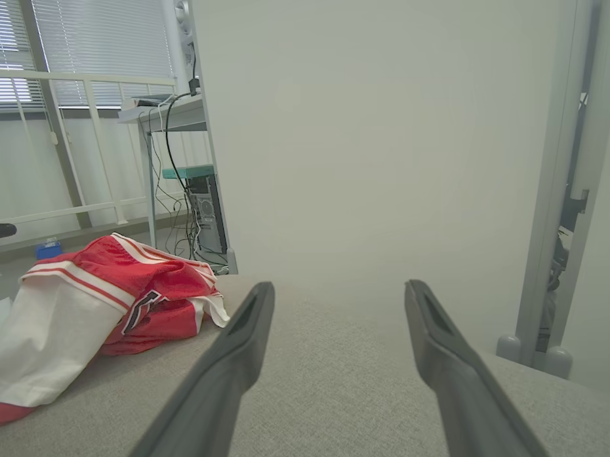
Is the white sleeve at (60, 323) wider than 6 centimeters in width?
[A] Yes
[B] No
[A]
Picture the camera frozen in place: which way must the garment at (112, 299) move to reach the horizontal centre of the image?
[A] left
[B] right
[B]
